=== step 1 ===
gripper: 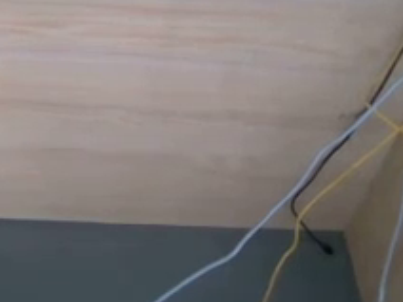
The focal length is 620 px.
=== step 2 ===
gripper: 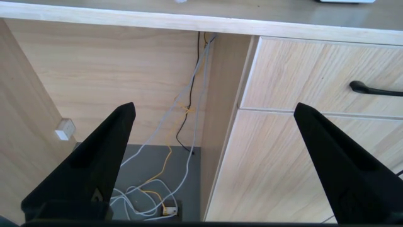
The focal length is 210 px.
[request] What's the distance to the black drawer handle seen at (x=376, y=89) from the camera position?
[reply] About 32.4 cm.
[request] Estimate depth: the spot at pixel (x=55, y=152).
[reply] About 102.6 cm.
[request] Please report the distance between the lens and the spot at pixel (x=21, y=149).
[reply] About 83.7 cm.
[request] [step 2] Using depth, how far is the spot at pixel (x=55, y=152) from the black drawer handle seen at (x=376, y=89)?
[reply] About 122.2 cm.
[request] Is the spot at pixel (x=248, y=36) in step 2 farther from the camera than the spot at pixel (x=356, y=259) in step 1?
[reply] No.
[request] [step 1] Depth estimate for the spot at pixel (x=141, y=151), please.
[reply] About 104.9 cm.
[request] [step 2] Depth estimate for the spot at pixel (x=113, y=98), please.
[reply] About 96.6 cm.
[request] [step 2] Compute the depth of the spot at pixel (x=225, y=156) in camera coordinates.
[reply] About 48.5 cm.
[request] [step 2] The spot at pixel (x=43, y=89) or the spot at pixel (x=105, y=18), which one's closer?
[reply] The spot at pixel (x=105, y=18).
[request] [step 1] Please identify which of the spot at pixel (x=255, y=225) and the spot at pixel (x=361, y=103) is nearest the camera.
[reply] The spot at pixel (x=361, y=103).
